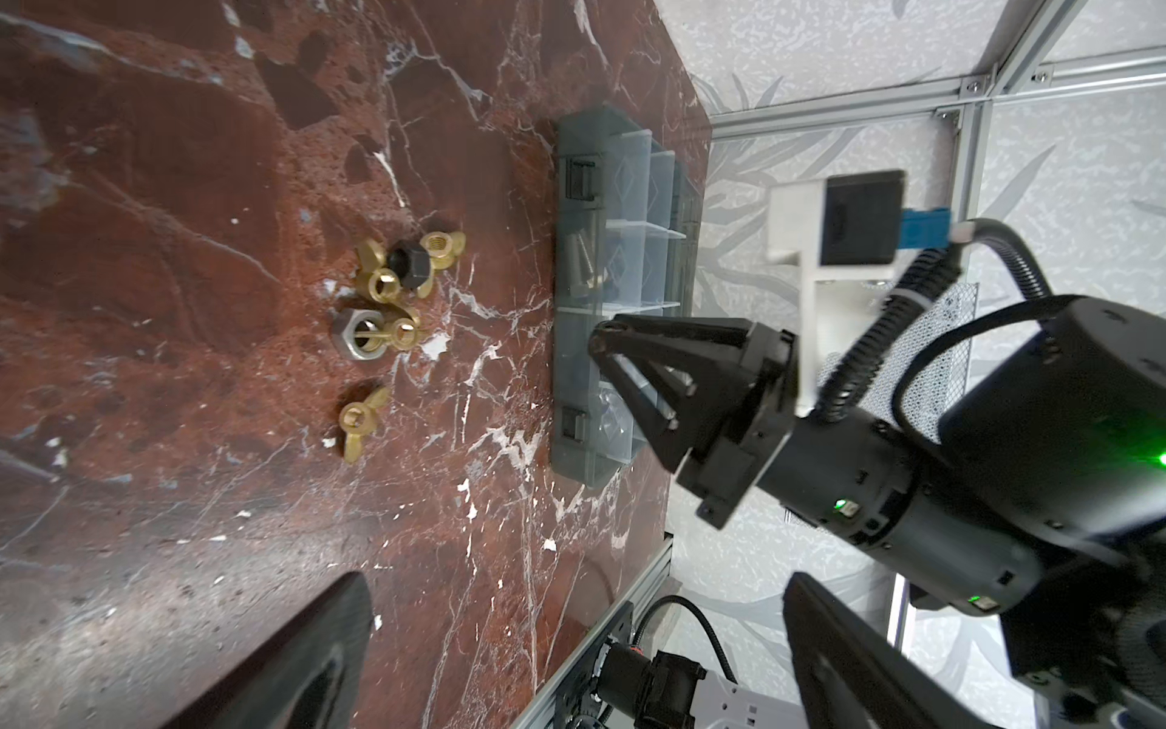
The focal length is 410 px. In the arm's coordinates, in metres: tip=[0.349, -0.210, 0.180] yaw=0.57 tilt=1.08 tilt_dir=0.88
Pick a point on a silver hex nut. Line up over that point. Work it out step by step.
Silver hex nut: pixel (347, 330)
Spot straight below the gripper: (244, 450)
Gap right in the image ≈ 0.043 m
Gap up in the image ≈ 0.043 m
Image right, in the arm's axes = (cos(yaw), sin(yaw)) = (cos(0.57), sin(0.57)) = (0.842, 0.540)
Image up, in the arm's axes = (-sin(yaw), cos(yaw)) = (-0.540, 0.842)
Move = gap right × image right + gap up × image up = 0.043 × (0.842, 0.540) + 0.043 × (-0.540, 0.842) = (0.013, 0.059) m
Goal = tip + move = (0.349, -0.210) + (0.013, 0.059) = (0.362, -0.151) m
Length of the move = √(0.013² + 0.059²) = 0.060 m
Lined up to begin with (within 0.02 m)? 0.060 ≥ 0.02, so no
